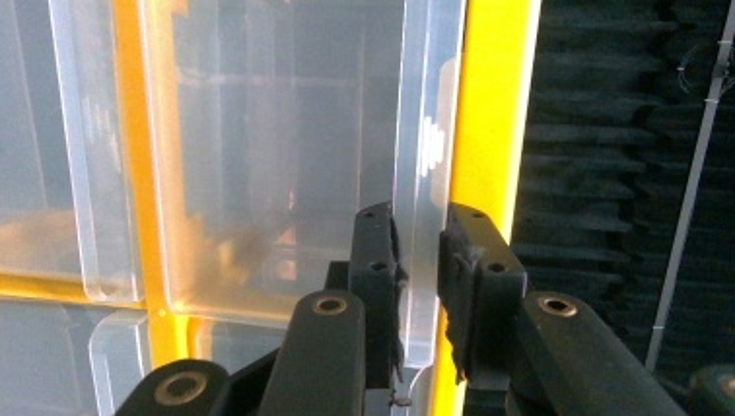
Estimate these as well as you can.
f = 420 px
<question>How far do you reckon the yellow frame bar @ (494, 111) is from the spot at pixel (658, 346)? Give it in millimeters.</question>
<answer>2567 mm</answer>
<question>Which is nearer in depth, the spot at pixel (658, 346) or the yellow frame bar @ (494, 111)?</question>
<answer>The yellow frame bar @ (494, 111)</answer>
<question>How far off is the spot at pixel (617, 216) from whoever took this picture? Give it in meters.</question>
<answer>2.012 m</answer>
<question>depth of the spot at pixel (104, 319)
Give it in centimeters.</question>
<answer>14.1 cm</answer>
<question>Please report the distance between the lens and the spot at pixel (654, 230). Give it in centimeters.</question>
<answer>199.1 cm</answer>
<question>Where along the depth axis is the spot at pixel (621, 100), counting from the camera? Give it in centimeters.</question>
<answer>192.2 cm</answer>
